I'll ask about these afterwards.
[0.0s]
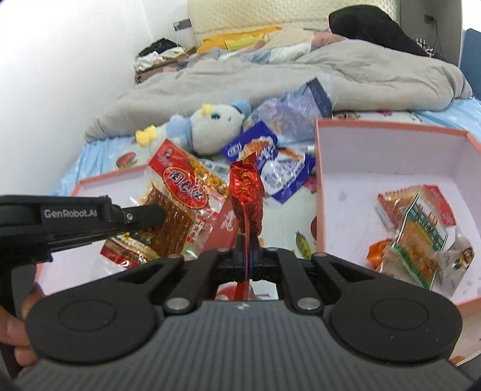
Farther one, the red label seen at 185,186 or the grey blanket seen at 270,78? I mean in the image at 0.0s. The grey blanket.
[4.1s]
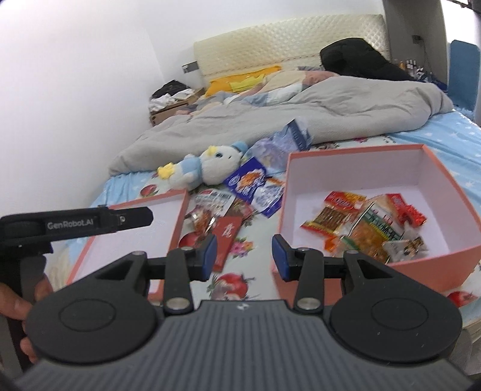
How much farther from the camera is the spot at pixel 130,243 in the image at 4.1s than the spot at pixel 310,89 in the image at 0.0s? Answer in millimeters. 116 millimetres.
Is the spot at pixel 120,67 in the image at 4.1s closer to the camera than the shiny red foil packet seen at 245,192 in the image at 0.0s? No.
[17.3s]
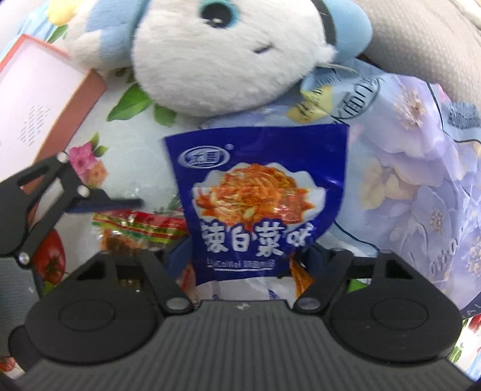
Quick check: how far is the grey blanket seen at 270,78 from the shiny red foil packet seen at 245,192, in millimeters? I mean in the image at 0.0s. 623 millimetres.
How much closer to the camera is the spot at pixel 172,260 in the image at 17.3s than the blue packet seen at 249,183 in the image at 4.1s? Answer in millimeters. 500 millimetres.
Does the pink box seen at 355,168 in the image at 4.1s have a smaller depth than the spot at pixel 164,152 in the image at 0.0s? No.
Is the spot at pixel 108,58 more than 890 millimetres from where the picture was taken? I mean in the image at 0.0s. Yes.
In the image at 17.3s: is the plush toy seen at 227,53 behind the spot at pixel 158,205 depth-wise No.
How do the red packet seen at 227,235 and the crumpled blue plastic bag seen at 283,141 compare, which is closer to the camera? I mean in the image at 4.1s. The red packet.
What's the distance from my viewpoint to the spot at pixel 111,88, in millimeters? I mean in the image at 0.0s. 1305 millimetres.
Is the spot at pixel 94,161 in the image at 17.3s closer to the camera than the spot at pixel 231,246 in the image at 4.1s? Yes.
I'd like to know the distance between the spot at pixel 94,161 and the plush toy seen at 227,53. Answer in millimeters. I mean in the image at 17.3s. 141 millimetres.
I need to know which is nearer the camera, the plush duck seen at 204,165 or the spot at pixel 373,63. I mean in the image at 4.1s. The plush duck seen at 204,165.
